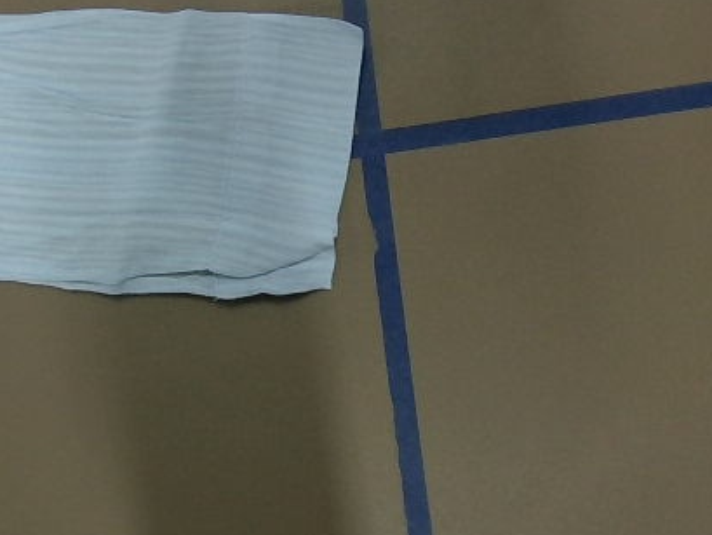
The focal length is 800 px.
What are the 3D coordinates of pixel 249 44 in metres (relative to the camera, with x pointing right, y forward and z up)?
(-0.045, 0.336, 0.094)

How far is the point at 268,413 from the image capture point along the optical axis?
34.3cm

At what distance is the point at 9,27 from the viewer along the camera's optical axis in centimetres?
34.3

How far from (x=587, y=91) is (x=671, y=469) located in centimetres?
15.6

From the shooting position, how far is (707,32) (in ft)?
1.075

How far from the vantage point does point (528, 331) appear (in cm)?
33.6

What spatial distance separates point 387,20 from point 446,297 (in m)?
0.118

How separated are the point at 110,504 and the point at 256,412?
77 mm

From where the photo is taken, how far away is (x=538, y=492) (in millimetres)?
338

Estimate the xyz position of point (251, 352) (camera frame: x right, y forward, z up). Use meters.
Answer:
(-0.045, 0.343, -0.036)

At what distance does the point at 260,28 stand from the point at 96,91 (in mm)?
77

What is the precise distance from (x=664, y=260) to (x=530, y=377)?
7.1 centimetres

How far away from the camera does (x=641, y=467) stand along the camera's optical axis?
336mm

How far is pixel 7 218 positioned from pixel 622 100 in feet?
0.869

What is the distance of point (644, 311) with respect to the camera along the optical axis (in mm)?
333

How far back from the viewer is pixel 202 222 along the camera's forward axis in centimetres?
33.9

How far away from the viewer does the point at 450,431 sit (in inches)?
13.35

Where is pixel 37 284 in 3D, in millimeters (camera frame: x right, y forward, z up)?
(-140, 348, -8)
